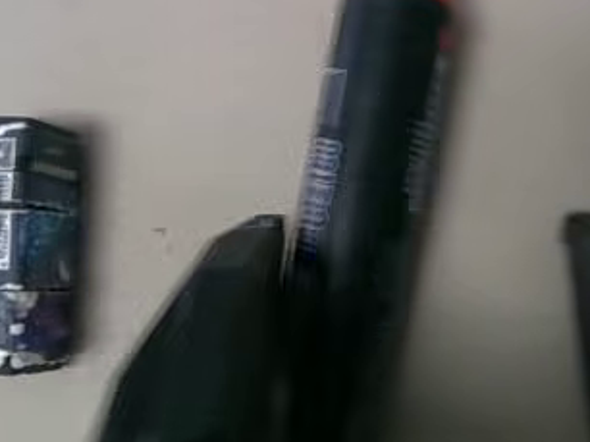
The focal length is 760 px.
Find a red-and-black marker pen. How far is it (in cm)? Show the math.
Position in the image: (384, 78)
Opposite edges: (296, 228), (416, 250)
Apparent size = sqrt((416 - 296)^2 + (250 - 228)^2) = 122 px
Real size: about 1.9 cm
Depth = focal length * real size / apparent size = 760 * 1.9 / 122 = 11.8 cm
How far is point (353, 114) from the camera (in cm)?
11.8
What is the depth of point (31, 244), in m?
0.125
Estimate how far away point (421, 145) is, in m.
0.120
